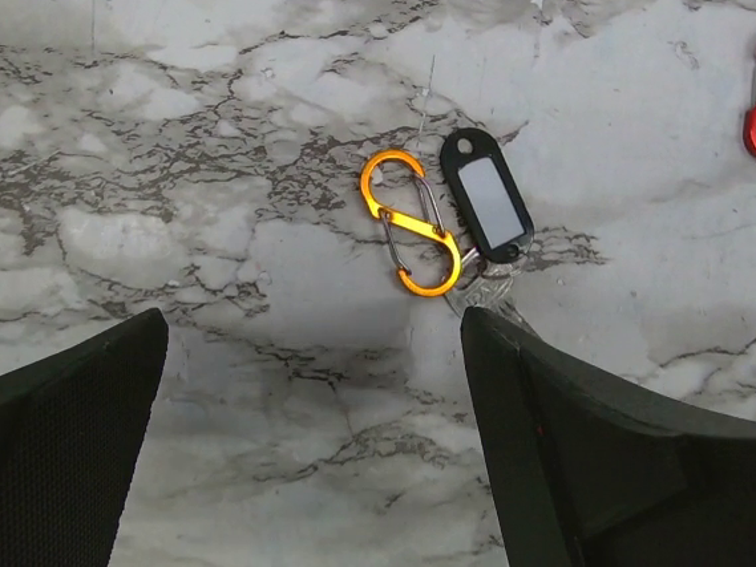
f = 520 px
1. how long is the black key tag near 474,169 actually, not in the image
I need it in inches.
1.9 in
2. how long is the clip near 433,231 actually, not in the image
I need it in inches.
2.0 in
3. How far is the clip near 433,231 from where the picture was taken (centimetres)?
17.2 cm
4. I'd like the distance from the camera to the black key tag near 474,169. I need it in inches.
7.0 in
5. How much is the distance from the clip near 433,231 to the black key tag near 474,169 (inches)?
1.1 in
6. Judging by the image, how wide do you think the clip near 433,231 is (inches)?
0.8 in
